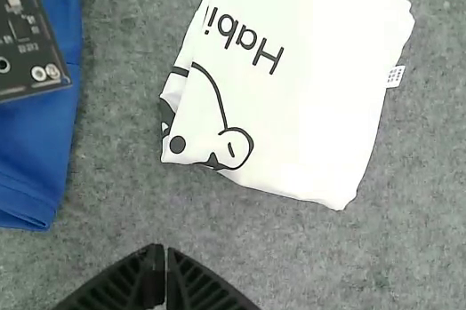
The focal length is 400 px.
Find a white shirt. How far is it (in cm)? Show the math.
Position in the image: (291, 93)
Opposite edges: (182, 43), (382, 103)
Size in pixels = √((382 − 182)² + (103 − 43)²) = 209 px
Real size ≈ 14.0 cm
Depth = focal length × real size / size in pixels = 400 × 14.0 / 209 = 26.8 cm
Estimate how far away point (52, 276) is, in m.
0.26
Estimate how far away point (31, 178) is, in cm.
23.3
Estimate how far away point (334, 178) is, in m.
0.27
